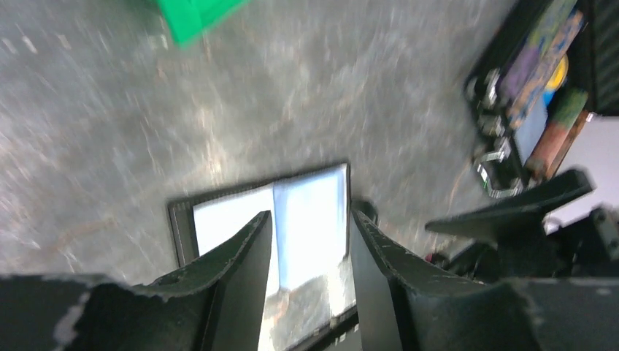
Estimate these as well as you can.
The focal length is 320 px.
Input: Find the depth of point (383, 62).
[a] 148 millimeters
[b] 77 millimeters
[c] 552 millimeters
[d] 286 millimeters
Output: [d] 286 millimeters
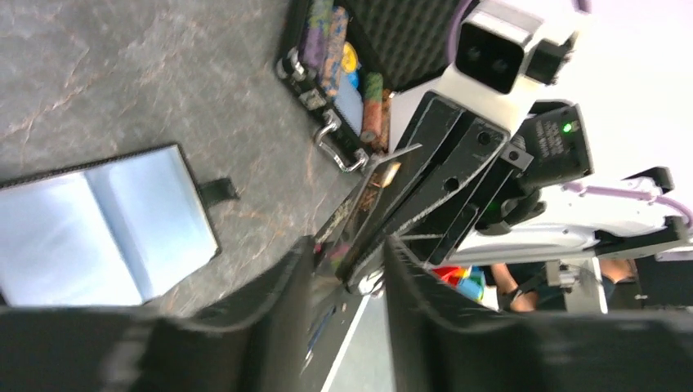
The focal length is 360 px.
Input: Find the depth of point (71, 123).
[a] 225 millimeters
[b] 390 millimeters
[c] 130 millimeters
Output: [a] 225 millimeters
